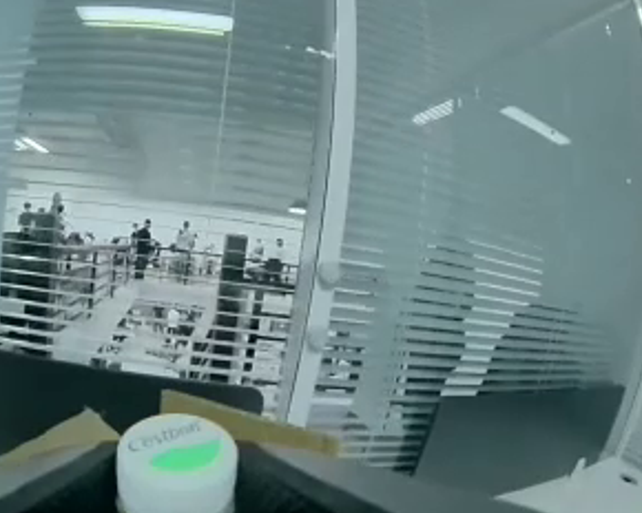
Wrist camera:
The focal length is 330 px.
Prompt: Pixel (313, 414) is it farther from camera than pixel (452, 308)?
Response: no

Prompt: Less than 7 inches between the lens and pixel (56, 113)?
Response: no

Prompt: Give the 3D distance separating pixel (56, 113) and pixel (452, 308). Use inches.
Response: about 28.4 inches

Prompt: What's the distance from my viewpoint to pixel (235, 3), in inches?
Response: about 18.0 inches

